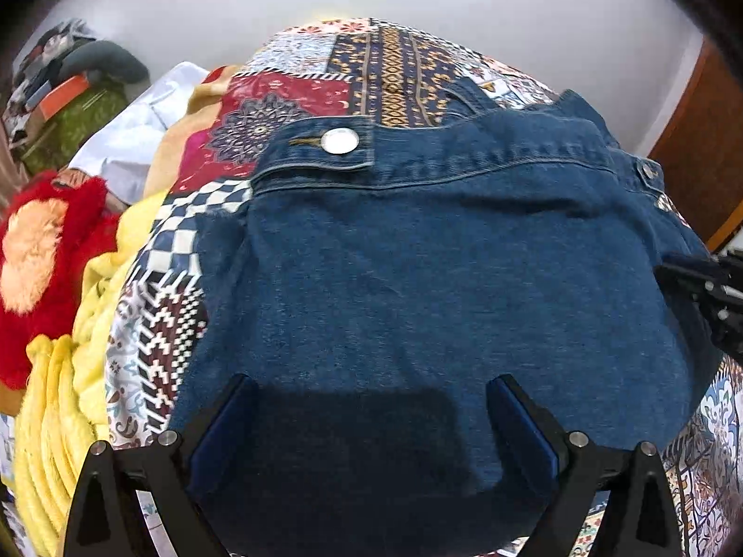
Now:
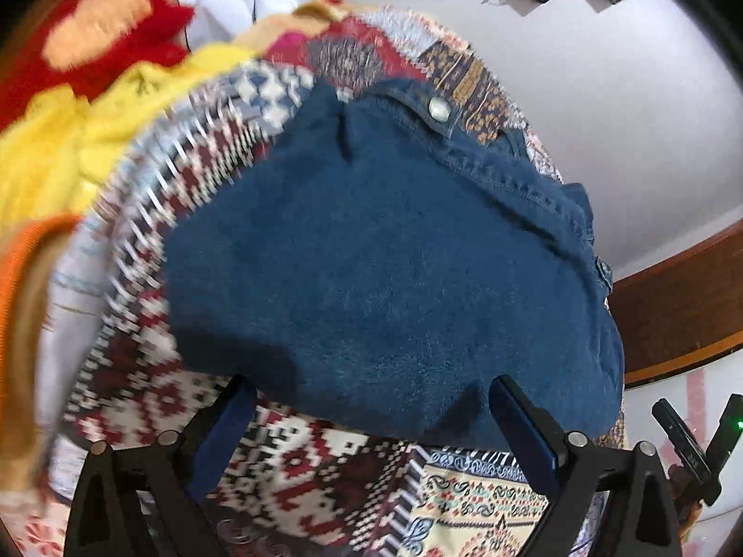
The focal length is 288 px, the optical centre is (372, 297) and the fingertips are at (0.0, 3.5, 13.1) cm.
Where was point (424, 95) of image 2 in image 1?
[311, 140]
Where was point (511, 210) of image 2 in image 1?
[502, 198]
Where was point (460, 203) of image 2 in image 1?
[430, 229]
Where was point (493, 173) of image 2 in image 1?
[459, 162]
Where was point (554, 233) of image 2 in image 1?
[573, 193]
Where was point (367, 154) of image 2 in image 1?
[290, 256]
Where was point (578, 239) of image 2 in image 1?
[603, 169]
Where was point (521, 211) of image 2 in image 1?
[516, 192]
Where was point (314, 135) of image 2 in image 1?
[227, 280]
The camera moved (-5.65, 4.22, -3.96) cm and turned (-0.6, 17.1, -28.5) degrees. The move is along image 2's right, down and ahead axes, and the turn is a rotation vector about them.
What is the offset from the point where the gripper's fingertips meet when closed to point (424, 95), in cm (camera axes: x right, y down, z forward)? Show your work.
Match in image 1: (311, 140)
Lens distortion: too large to triangulate
Estimated depth ≈ 15.5 cm
Right of the camera ≈ 3.4 cm
Down from the camera ≈ -13.4 cm
From the fingertips = (right, down, depth) - fingertips = (3.4, -13.4, 15.5) - (0.0, 3.5, 13.1) = (3.4, -16.9, 2.4) cm
If I closed now, would that point be between the fingertips? no
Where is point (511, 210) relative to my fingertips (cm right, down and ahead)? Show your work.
Match in image 1: (502, 198)
Lens distortion: significant, but it mostly cancels in the depth
Without the rotation = (502, 198) rotated by (0.6, -17.1, 28.5) degrees = (440, 252)
Parallax in x = 440 - 511 = -71 px
Pixels from centre = 440 - 372 = 68 px
Depth = (focal length · move right - pixels from centre · move ahead) / parallax = (288 · (-5.65) - 68 · (-3.96)) / (-71) = (-1627.2 - (-269.28)) / (-71) = -1357.92 / (-71) = 19.1 cm
Right of the camera ≈ 10.4 cm
Down from the camera ≈ -6.6 cm
From the fingertips = (right, down, depth) - fingertips = (10.4, -6.6, 19.1) - (0.0, 3.5, 13.1) = (10.4, -10.1, 6.0) cm
If I closed now, would that point be between the fingertips? no
